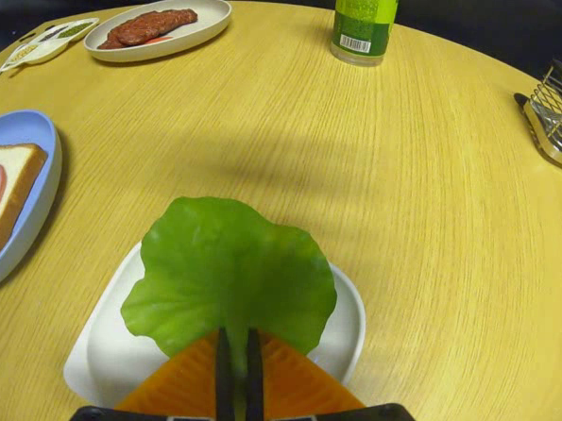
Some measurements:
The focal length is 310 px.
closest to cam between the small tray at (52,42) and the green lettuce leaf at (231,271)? green lettuce leaf
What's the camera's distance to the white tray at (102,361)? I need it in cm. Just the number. 13.0
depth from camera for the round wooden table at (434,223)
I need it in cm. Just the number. 19.9
